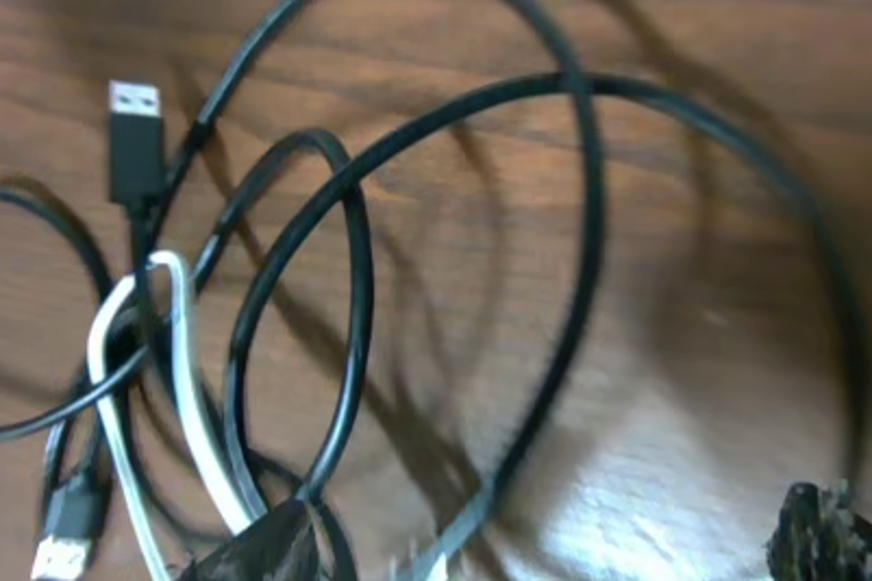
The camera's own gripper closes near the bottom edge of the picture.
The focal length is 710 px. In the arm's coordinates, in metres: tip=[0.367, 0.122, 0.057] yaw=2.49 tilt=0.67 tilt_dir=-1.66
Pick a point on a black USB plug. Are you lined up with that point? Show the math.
Black USB plug: at (79, 508)
Spot straight below the gripper: (645, 504)
Error right in the image ≈ -0.180 m
Error up in the image ≈ -0.011 m
Image right, in the arm's axes = (cos(yaw), sin(yaw)) = (cos(2.49), sin(2.49)) = (-0.795, 0.606)
Image up, in the arm's axes = (-sin(yaw), cos(yaw)) = (-0.606, -0.795)
Move = error right · image right + error up · image up = -0.180 · (-0.795, 0.606) + (-0.011) · (-0.606, -0.795) = (0.150, -0.100) m
New position = tip + move = (0.367, 0.122) + (0.150, -0.100) = (0.517, 0.022) m
Length of the move = √(0.150² + (-0.100)²) = 0.180 m
Lined up (within 0.02 m)? 0.180 ≥ 0.02, so no
